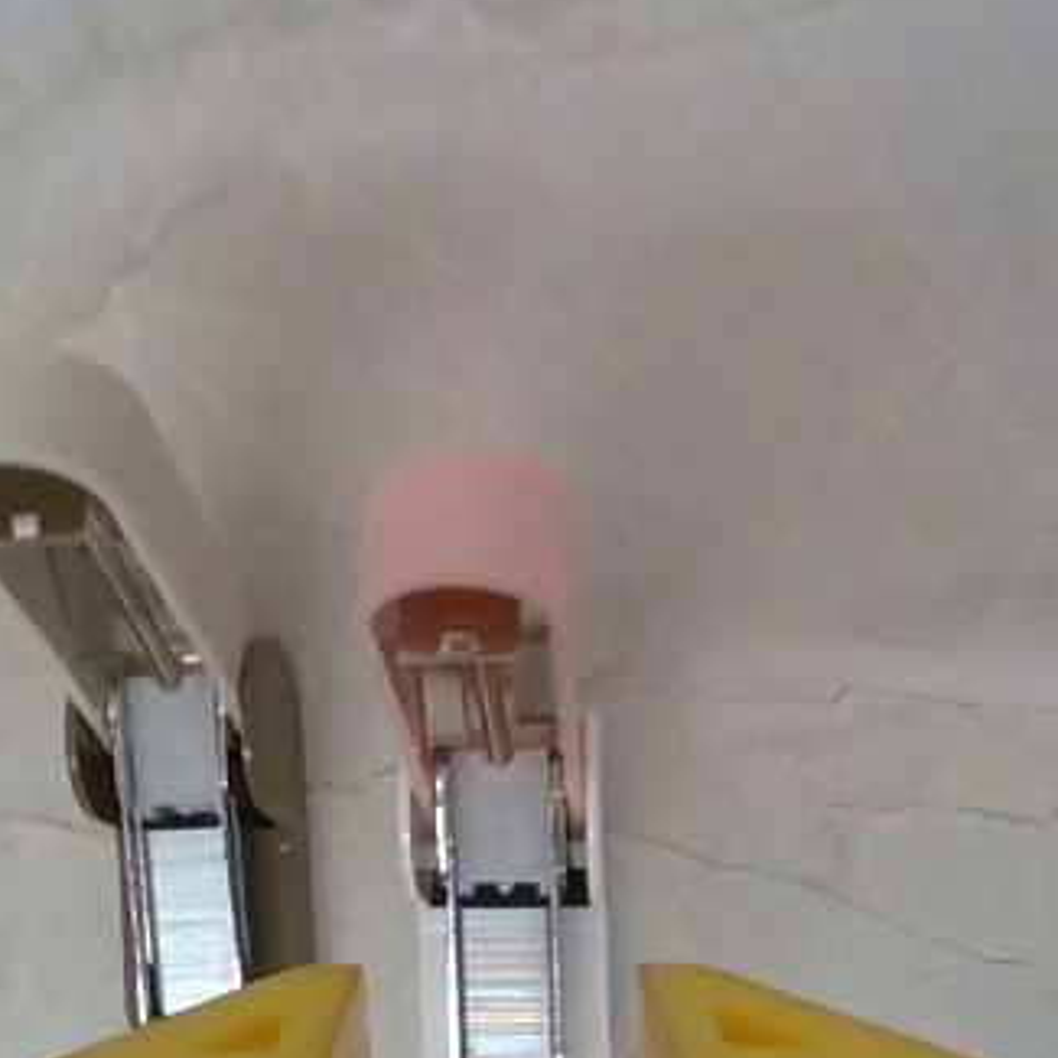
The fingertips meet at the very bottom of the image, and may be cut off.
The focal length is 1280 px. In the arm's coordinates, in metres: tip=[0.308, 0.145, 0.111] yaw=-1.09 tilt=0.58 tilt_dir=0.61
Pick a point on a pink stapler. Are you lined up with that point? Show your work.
Pink stapler: pixel (463, 571)
Spot straight below the gripper: (542, 878)
Gap right in the image ≈ -0.005 m
Gap up in the image ≈ 0.036 m
Image right, in the arm's axes = (cos(yaw), sin(yaw)) = (cos(-1.09), sin(-1.09)) = (0.462, -0.887)
Image up, in the arm's axes = (-sin(yaw), cos(yaw)) = (0.887, 0.462)
Move = gap right · image right + gap up · image up = -0.005 · (0.462, -0.887) + 0.036 · (0.887, 0.462) = (0.030, 0.021) m
New position = tip + move = (0.308, 0.145) + (0.030, 0.021) = (0.338, 0.166) m
Distance to move = √(0.030² + 0.021²) = 0.037 m
Lined up (within 0.02 m)? 0.037 ≥ 0.02, so no
